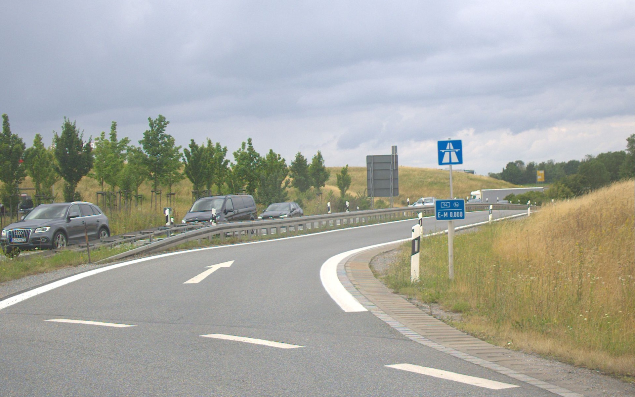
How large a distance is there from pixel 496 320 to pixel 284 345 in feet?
10.1

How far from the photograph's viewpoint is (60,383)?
9.14 m

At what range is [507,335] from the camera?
11.7 m

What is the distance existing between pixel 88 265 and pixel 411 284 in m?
11.1

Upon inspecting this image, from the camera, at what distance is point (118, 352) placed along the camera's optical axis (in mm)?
10918

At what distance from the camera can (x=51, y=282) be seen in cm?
2082

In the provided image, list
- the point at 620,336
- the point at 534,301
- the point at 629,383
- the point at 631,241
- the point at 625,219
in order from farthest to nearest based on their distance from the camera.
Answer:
the point at 625,219 → the point at 631,241 → the point at 534,301 → the point at 620,336 → the point at 629,383

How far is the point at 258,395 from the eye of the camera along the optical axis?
330 inches

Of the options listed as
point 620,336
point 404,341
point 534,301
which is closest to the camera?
point 620,336

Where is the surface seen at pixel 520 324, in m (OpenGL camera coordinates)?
(2.24, -1.41, -12.38)

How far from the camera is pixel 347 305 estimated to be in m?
15.2

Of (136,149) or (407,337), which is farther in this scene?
(136,149)

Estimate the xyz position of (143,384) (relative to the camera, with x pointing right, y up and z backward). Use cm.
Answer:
(-137, -150, -899)

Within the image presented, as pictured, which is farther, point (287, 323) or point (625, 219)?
point (625, 219)

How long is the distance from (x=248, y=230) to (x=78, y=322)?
27.5 m

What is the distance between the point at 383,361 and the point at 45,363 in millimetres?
3038

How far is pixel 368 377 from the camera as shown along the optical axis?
9.08 m

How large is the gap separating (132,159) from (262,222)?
3788 centimetres

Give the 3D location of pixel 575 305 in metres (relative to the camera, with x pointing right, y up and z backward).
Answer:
(2.86, -1.21, -12.49)

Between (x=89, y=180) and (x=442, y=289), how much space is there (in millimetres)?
50941

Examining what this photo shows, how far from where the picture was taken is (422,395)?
8309 mm

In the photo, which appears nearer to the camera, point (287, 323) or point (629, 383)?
point (629, 383)

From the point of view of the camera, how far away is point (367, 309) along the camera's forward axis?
1467 centimetres
